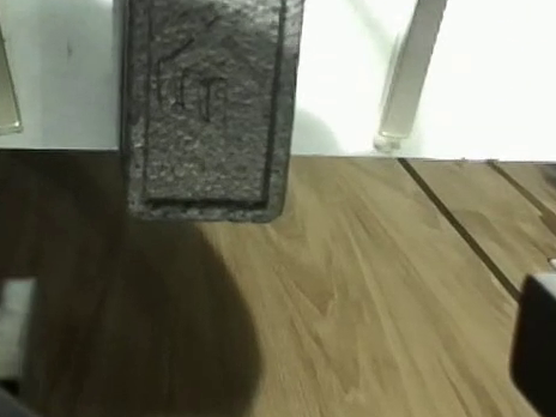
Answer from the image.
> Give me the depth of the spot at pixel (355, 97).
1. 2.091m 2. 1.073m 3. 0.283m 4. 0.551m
3. 0.283m
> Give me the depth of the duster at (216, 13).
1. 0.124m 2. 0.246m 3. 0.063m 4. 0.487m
2. 0.246m
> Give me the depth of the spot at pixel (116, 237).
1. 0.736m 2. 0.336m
1. 0.736m
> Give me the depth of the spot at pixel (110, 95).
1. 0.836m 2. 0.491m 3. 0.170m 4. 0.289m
4. 0.289m
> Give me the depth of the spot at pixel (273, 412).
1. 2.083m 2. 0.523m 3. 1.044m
2. 0.523m
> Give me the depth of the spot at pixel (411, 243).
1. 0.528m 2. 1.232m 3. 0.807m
3. 0.807m
